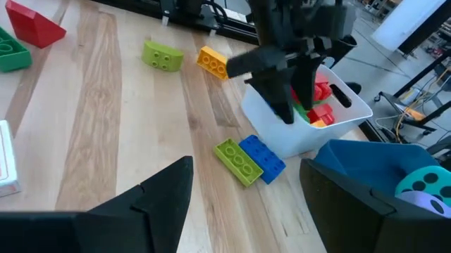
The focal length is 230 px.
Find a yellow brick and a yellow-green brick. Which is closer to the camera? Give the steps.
Yellow brick: at (212, 60), depth ≈ 41.1 cm
Yellow-green brick: at (242, 165), depth ≈ 29.6 cm
Comparison: 29.6 < 41.1
Closer to the camera: yellow-green brick
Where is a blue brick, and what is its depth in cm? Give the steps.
Location: (263, 157)
Opposite edges: (243, 140), (277, 175)
Size in pixels = √((277 − 243)² + (175 − 140)²) = 49 px
Physical size ≈ 6.4 cm
Distance = focal length × physical size / size in pixels = 230 × 6.4 / 49 = 30.0 cm
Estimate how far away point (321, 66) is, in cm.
42.2
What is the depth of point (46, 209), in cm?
19.0
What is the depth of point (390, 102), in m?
3.00
